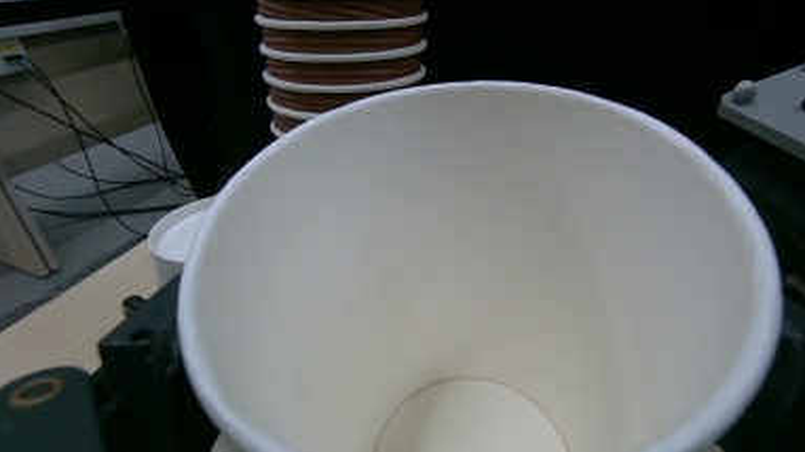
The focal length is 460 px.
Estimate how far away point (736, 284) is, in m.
0.07
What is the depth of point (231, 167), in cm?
145.9
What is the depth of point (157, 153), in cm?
163.1
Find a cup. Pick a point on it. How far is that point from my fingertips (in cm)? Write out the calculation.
Where the fingertips would meet: at (450, 263), depth ≈ 11.4 cm
Cup: at (482, 296), depth ≈ 14.3 cm
Forward = object depth - fingertip depth = 14.3 - 11.4 = 2.9 cm
Right of the fingertips ≈ 1.3 cm
Down from the fingertips ≈ 1.2 cm
Straight-line distance = √(forward² + right² + down²) = √(2.9² + 1.3² + 1.2²) = 3.4 cm
